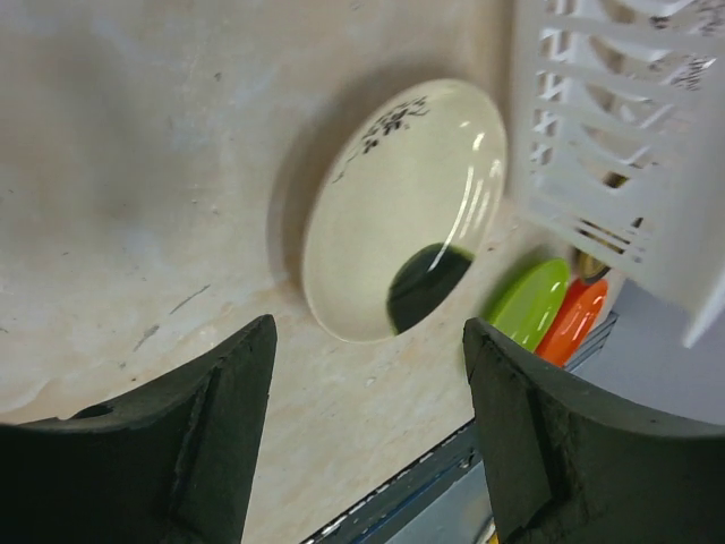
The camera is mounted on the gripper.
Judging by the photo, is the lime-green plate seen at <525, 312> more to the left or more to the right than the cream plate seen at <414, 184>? right
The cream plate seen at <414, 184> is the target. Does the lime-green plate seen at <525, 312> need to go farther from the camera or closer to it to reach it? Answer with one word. closer
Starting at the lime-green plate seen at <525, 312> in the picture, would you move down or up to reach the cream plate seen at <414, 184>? up
